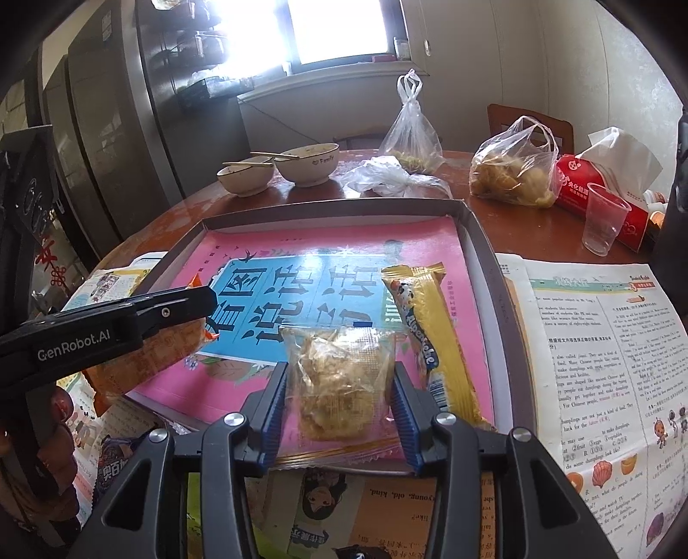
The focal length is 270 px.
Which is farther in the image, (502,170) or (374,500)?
(502,170)

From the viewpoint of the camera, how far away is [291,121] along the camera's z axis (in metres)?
1.06

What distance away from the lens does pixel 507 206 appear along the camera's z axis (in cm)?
29.4

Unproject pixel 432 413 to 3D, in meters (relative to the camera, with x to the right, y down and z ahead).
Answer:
(0.031, 0.038, 0.080)

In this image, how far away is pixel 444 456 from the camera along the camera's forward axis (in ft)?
0.21

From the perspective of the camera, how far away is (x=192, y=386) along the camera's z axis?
153 mm

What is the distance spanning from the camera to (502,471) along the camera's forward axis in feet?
0.19

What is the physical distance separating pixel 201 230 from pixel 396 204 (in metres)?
0.23

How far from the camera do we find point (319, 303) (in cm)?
19.1

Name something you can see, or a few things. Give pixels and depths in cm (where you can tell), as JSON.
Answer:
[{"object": "clear pastry packet", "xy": [339, 386]}, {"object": "yellow snack bar", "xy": [434, 339], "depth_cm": 11.8}]

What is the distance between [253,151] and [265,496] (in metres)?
1.45

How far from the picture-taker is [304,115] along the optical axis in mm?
1033

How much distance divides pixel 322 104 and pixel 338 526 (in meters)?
1.37

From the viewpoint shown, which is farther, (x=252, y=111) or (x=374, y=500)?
(x=252, y=111)

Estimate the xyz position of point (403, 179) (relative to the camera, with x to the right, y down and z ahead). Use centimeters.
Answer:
(7.2, -13.9, 27.6)

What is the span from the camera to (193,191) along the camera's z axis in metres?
0.83

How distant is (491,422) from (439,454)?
64mm

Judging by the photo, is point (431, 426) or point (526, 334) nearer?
point (431, 426)
